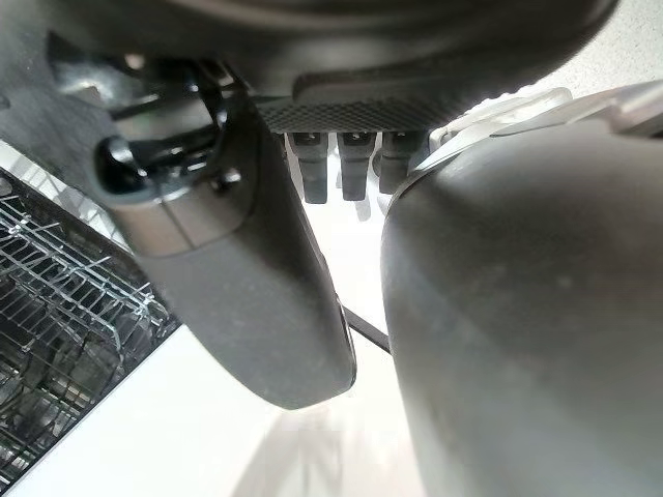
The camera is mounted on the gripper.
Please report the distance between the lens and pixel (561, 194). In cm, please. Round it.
I'd estimate 8 cm.

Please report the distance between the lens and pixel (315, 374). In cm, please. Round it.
I'd estimate 9 cm.

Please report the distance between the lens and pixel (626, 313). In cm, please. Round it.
I'd estimate 6 cm.

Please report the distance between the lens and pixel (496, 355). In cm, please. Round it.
I'd estimate 7 cm.

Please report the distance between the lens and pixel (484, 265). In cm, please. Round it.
I'd estimate 8 cm.

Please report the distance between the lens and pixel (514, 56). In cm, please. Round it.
I'd estimate 5 cm.

